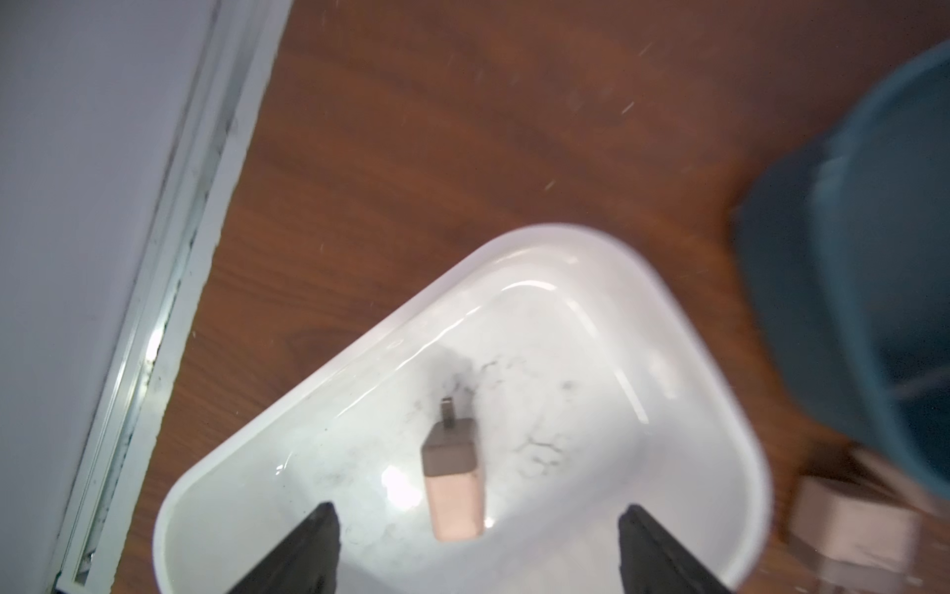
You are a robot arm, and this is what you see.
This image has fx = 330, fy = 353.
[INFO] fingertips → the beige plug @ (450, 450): 7.2 cm
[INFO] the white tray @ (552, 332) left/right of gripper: right
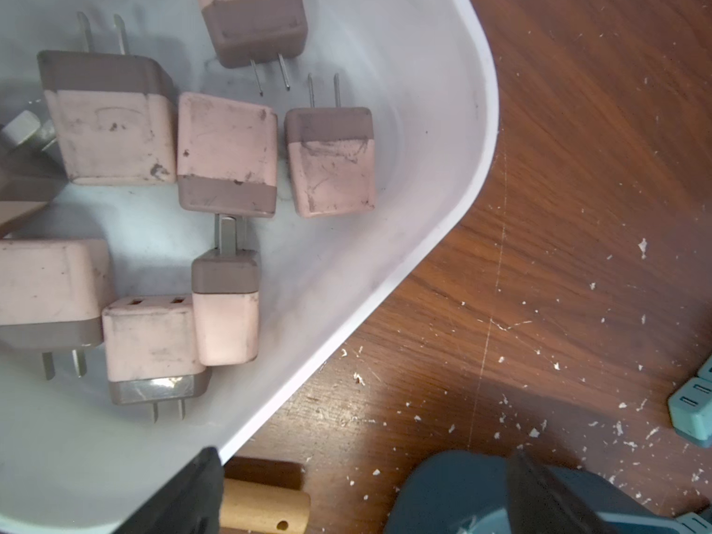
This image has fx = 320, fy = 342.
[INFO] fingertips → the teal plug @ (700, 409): 36.7 cm
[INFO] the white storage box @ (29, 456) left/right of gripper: left
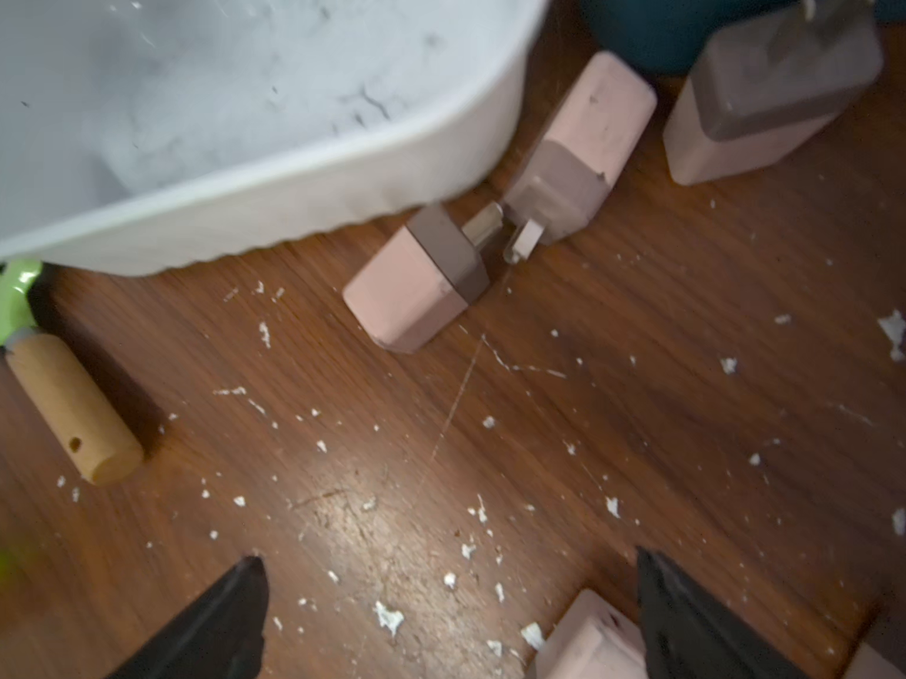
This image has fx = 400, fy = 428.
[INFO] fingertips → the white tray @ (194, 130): 21.9 cm
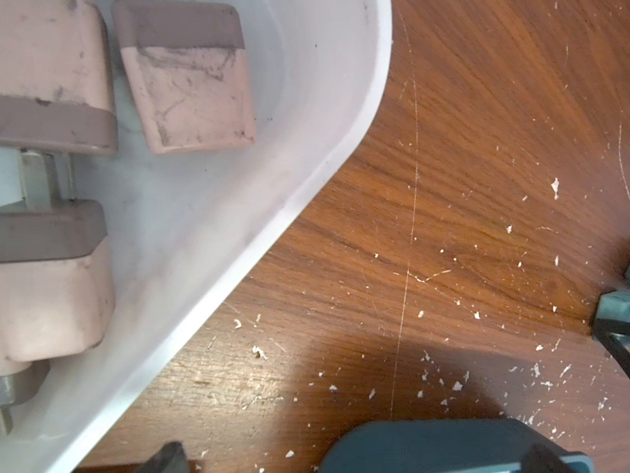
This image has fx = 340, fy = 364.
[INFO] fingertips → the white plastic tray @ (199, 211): 11.1 cm
